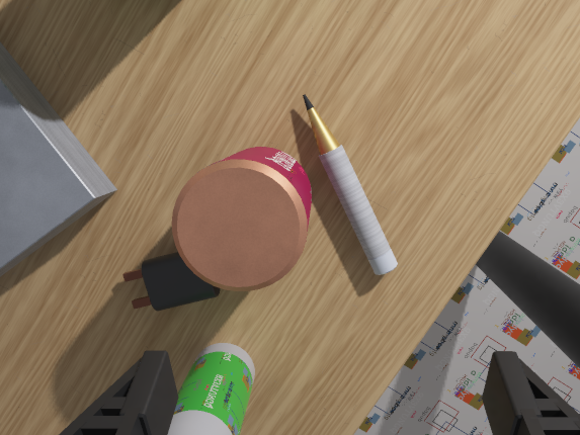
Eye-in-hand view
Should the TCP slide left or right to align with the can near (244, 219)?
Left.
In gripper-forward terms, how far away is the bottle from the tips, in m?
Approx. 0.129 m.
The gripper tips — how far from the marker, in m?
Approx. 0.237 m.
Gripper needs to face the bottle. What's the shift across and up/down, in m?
Left by 0.074 m / down by 0.176 m.
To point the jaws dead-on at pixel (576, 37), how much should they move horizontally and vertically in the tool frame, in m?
Right by 0.177 m / up by 0.015 m.
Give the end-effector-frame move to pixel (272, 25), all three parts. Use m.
Left by 0.041 m / up by 0.023 m / forward by 0.284 m.
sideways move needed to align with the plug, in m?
Left by 0.117 m.
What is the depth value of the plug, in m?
Approx. 0.367 m.
